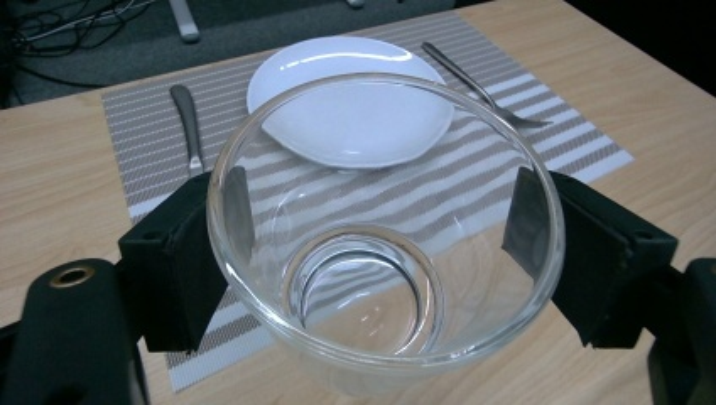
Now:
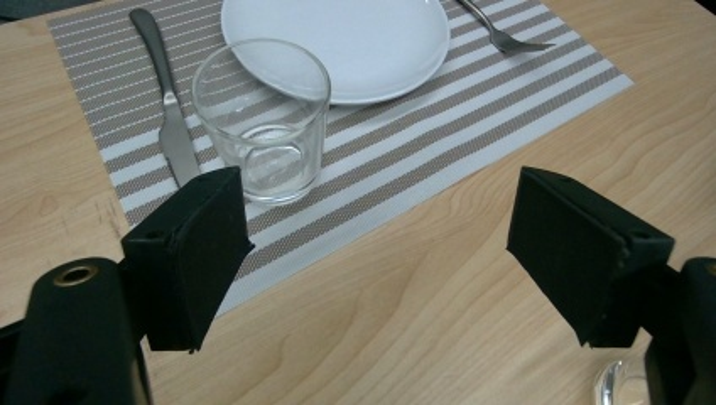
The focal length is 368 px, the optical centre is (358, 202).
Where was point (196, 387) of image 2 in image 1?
out of view
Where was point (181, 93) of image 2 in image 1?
[206, 158]
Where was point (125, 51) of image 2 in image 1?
[162, 120]
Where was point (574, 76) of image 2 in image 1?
[575, 150]
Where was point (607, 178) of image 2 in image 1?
hidden
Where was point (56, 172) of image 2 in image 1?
[87, 225]
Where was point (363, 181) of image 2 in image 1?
hidden
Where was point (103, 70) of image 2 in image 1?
[141, 136]
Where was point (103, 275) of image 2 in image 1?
on the gripper
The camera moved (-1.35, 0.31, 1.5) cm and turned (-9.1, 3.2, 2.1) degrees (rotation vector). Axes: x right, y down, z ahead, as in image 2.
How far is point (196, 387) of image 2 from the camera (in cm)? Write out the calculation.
In image 1: out of view, so can't triangulate
Depth ~ 20.4 cm
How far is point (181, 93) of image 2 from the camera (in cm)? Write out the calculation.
In image 1: (206, 158)
Lens distortion: small
Without the rotation = (206, 158) rotated by (9.1, -3.2, -2.1) degrees = (173, 101)
Parallax in x = 173 - 181 = -8 px, too small to triangulate
Depth ~ 29.2 cm
